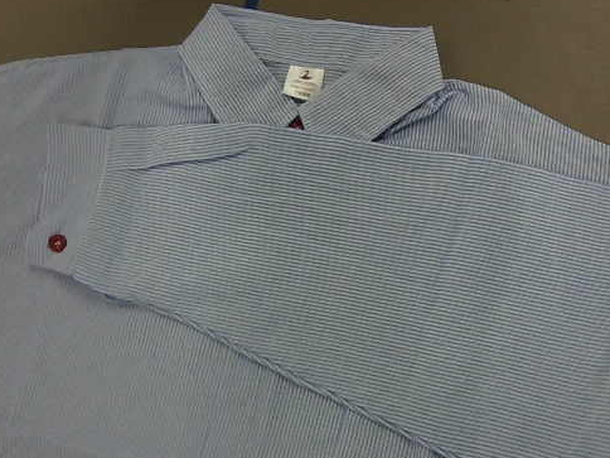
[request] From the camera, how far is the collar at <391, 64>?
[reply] 0.402 m
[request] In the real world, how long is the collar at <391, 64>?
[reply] 0.186 m
